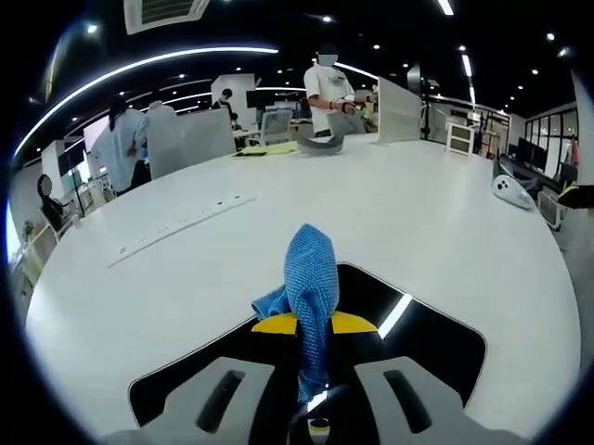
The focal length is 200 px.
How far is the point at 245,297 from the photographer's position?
0.504 feet

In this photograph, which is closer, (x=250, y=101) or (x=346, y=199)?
(x=346, y=199)

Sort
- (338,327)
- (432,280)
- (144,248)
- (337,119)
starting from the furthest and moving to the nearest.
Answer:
(337,119) → (144,248) → (432,280) → (338,327)

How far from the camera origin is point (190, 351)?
0.098 meters

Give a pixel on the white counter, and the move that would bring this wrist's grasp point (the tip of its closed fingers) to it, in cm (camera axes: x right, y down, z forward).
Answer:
(437, 222), offset (18.9, -5.6, 11.3)

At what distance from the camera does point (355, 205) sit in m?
0.293

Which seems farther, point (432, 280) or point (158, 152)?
point (158, 152)

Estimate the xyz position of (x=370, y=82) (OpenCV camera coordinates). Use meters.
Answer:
(2.006, -4.631, 4.768)

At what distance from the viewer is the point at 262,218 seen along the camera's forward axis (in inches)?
10.71

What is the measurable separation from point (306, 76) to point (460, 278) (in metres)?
1.674

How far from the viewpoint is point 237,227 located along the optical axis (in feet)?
0.829

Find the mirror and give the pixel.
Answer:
(427, 339)

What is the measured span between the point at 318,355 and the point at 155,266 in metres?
0.221

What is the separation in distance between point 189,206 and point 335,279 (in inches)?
13.35

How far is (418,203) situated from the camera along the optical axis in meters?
0.292

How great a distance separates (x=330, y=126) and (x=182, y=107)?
609.5cm

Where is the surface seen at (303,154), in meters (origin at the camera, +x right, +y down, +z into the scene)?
(-0.015, -0.258, 0.665)

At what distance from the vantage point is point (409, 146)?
894 millimetres

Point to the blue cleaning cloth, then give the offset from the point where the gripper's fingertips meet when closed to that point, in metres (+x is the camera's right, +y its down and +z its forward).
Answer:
(311, 278), offset (0.004, -0.021, -0.015)

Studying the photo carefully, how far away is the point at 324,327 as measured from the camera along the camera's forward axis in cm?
8.9
